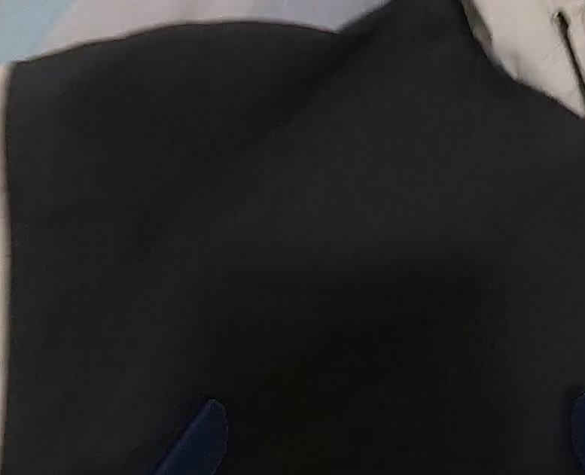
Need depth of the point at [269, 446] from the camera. 11.0 cm.
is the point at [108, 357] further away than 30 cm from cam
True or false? False.
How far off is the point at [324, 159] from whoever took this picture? 13.4 cm.
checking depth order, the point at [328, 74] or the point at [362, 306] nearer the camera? The point at [362, 306].
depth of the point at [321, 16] 17.8 cm.
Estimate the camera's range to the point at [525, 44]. 13.2 cm.
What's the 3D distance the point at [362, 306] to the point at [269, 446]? 4.4 cm.
